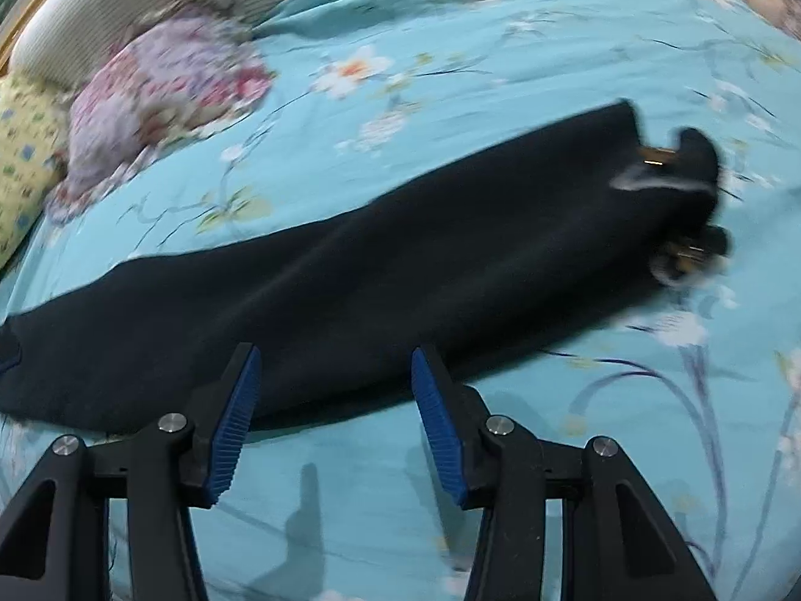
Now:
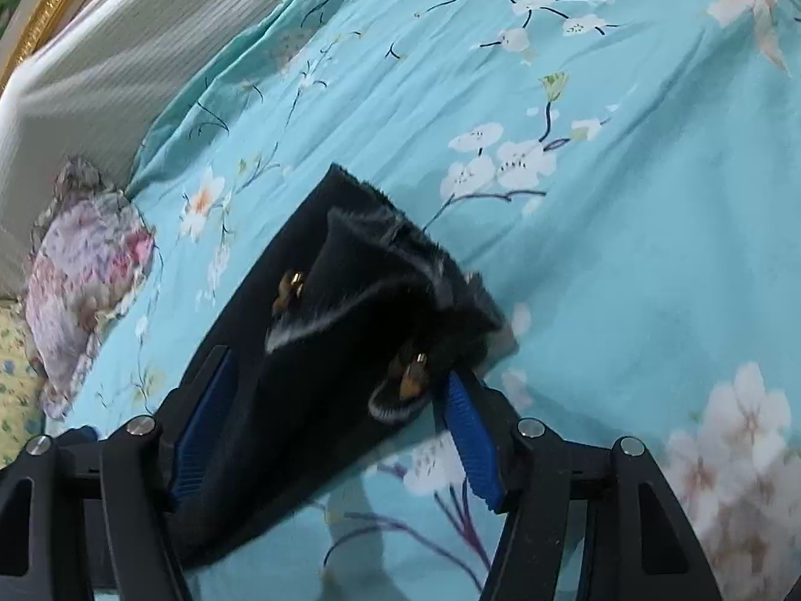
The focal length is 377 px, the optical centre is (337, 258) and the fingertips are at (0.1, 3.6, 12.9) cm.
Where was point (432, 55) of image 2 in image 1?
[654, 73]
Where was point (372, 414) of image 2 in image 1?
[654, 276]
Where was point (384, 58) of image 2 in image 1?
[609, 51]
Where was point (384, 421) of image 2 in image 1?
[663, 283]
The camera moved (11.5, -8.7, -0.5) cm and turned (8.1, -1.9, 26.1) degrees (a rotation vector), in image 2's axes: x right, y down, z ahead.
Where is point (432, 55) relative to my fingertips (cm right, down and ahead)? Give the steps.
Match in image 1: (654, 73)
Lens distortion: too large to triangulate
Depth by eye ≈ 22.1 cm
Right of the camera ≈ 6.3 cm
Down from the camera ≈ -13.6 cm
Offset = (right, down, depth) - fingertips = (6.3, -13.6, 22.1) - (0.1, 3.6, 12.9) = (6.2, -17.2, 9.2) cm
Is that point where the fingertips would close? no
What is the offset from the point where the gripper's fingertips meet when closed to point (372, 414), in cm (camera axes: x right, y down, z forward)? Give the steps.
Match in image 1: (654, 276)
Lens distortion: too large to triangulate
Depth by eye ≈ 11.7 cm
Right of the camera ≈ 1.1 cm
Down from the camera ≈ 5.2 cm
Offset = (right, down, depth) - fingertips = (1.1, 5.2, 11.7) - (0.1, 3.6, 12.9) = (1.0, 1.6, -1.2) cm
Is that point where the fingertips would close? maybe
